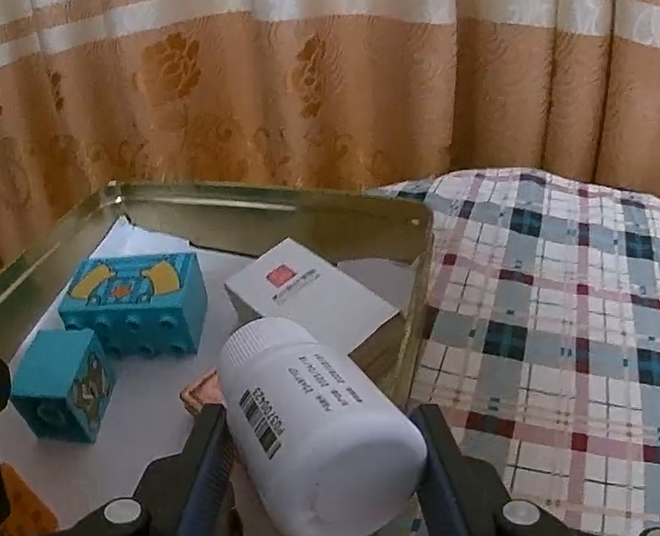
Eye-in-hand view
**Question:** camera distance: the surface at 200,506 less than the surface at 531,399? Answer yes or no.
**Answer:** yes

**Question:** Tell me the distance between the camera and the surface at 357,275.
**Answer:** The surface at 357,275 sits about 10.0 in away.

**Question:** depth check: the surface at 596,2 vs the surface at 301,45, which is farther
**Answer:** It's the surface at 301,45.

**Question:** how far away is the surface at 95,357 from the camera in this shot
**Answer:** About 7.4 in.

